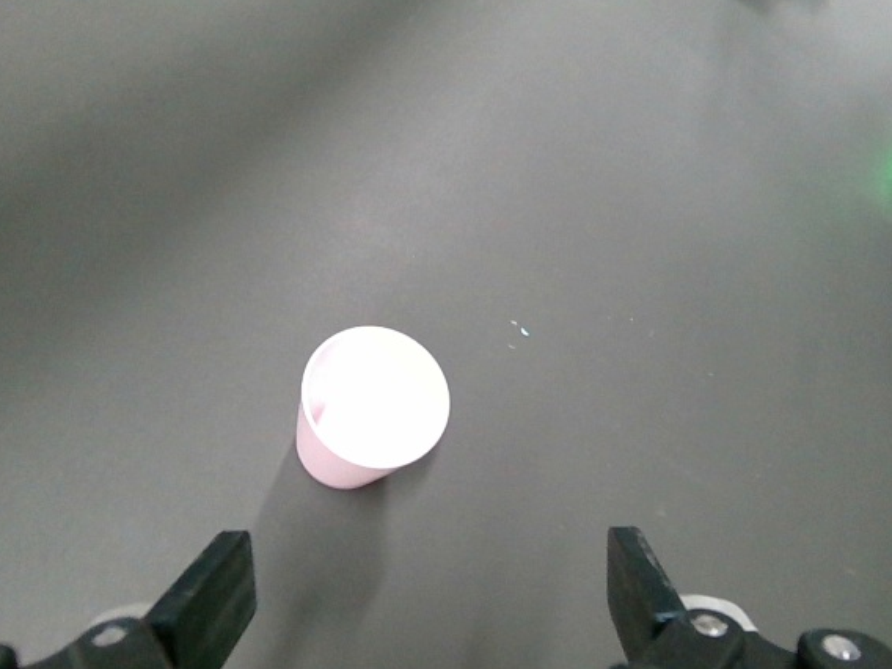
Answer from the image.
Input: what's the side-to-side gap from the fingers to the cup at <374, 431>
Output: Left 5.0 centimeters
